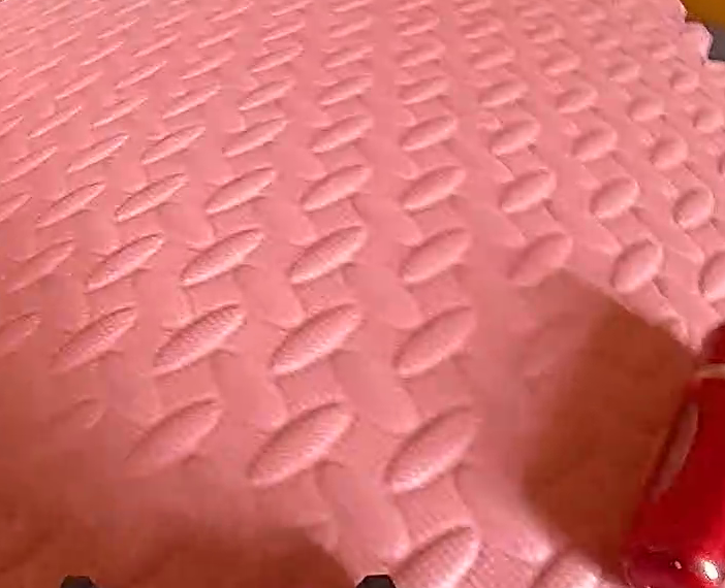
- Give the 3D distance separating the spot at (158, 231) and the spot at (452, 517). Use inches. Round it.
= 5
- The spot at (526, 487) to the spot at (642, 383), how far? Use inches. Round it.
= 2
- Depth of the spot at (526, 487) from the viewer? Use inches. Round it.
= 5
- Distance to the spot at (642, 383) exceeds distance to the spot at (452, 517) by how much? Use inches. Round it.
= 1
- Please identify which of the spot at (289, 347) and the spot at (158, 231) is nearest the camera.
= spot at (289, 347)
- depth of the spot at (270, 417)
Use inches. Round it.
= 6
